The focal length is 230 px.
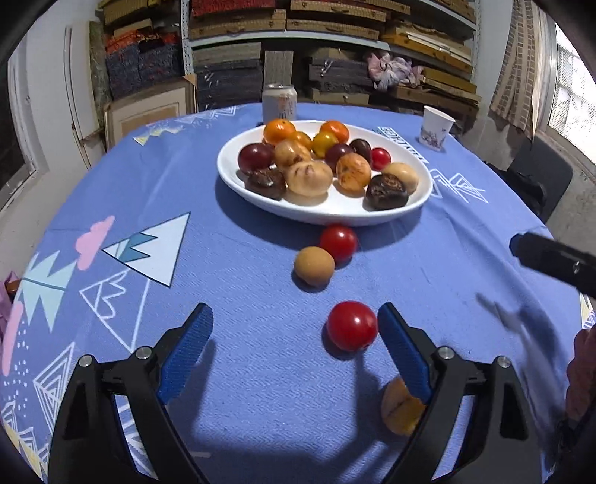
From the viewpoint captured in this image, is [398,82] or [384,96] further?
[384,96]

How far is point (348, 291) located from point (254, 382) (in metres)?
0.094

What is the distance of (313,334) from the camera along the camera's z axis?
145mm

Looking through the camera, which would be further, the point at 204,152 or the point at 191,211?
the point at 204,152

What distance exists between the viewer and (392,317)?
0.096 m

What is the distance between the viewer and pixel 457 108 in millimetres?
1050

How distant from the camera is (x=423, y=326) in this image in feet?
0.478

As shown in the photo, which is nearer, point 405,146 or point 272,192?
point 272,192

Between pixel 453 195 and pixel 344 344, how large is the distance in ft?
0.893

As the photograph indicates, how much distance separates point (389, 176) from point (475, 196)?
0.678ft

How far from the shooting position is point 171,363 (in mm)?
67

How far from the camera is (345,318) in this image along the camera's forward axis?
0.416 feet

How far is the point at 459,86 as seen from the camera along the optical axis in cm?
95.5

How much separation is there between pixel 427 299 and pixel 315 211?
0.383 feet

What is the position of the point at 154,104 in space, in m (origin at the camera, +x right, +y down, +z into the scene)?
(-0.803, -0.808, 0.949)

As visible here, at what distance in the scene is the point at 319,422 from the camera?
10.4 cm

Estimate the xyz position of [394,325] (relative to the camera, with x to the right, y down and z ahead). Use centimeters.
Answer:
(4.5, 3.6, 9.2)
